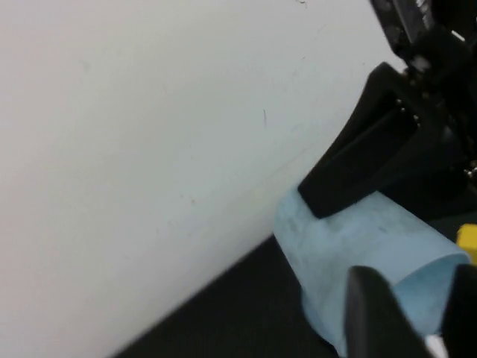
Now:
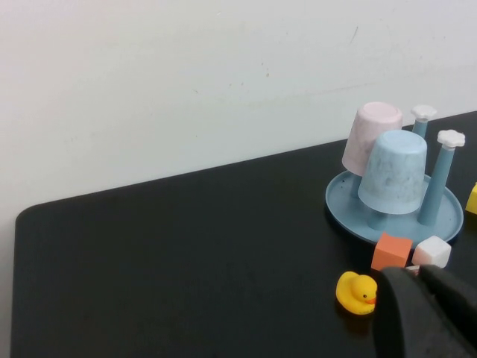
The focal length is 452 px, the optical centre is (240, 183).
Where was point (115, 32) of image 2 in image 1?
[12, 275]
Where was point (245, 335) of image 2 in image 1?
out of view
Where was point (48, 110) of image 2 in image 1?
out of view
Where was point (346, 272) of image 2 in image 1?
out of view
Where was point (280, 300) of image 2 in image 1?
out of view
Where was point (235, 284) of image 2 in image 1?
out of view
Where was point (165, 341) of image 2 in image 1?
out of view
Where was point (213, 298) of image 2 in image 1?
out of view
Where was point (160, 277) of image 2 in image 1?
out of view
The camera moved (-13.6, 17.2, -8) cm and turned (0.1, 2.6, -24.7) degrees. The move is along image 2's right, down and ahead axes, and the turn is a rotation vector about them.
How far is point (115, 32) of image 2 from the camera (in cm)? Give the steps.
Match in image 1: (12, 275)
Lens distortion: small
Corrected for the turn = (12, 275) rotated by (-0.1, -2.6, 24.7) degrees = (-32, 167)
Parallax in x = -32 − 115 = -147 px
Pixels from centre = -32 − 240 = -272 px
Depth = (focal length × move right − pixels from centre × move ahead) / parallax = (452 × (-13.6) − (-272) × (-8)) / (-147) = (-6147.2 − 2176) / (-147) = -8323.2 / (-147) = 56.6 cm
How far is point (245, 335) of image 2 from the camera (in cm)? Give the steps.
Match in image 1: out of view, so can't triangulate
Estimated depth ≈ 47.0 cm
